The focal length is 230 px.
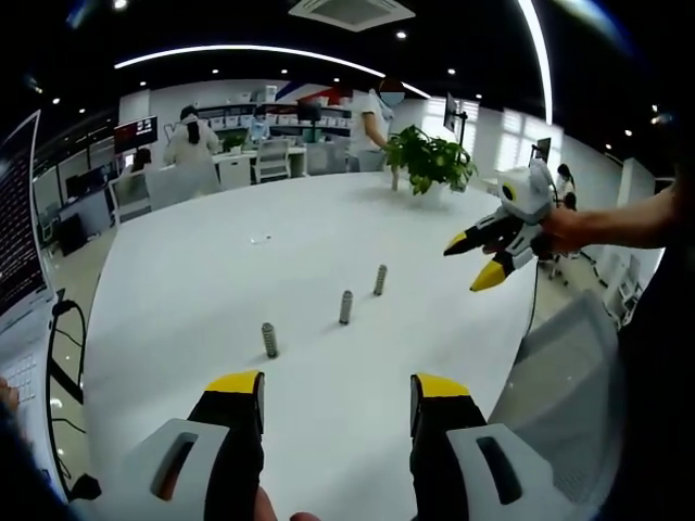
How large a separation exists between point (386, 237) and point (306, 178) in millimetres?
788

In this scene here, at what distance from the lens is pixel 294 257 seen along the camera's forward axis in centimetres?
48.7

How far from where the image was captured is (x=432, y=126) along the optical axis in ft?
15.381

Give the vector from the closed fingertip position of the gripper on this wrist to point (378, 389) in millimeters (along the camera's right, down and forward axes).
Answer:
(41, 86, 136)

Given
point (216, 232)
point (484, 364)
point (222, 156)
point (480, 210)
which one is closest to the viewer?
point (484, 364)

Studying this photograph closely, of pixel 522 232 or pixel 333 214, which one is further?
pixel 333 214

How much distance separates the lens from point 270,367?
0.873 ft

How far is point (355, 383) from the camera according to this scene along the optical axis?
258mm

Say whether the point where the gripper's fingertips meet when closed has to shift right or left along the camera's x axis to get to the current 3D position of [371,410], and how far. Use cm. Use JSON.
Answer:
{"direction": "right", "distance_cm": 3.1}

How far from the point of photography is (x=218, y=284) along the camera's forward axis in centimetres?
39.1

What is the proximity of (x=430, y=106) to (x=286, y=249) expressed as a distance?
21.134 feet

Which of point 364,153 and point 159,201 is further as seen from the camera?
point 364,153

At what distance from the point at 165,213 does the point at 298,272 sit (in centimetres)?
73.6

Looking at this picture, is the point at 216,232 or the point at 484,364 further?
the point at 216,232

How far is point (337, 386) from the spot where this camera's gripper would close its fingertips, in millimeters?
159

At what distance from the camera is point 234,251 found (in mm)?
494

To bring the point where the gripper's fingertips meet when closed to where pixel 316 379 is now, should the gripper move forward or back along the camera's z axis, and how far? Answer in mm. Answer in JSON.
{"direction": "forward", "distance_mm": 143}

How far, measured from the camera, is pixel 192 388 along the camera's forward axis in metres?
0.217

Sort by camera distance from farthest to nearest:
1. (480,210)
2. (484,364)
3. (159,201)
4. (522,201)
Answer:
1. (480,210)
2. (159,201)
3. (484,364)
4. (522,201)

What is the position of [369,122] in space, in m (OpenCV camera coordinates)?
(0.197, -1.051, 1.369)

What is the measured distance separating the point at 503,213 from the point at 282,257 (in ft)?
1.400

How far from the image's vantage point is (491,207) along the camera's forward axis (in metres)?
1.123

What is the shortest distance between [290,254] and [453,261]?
1.301 feet

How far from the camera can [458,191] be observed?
134.1 centimetres

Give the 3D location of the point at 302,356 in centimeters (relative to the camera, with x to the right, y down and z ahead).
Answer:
(-5.2, 11.3, 28.6)

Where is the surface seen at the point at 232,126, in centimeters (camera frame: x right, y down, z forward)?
(-257.6, -342.5, 421.0)

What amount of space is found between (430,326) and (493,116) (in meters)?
6.087
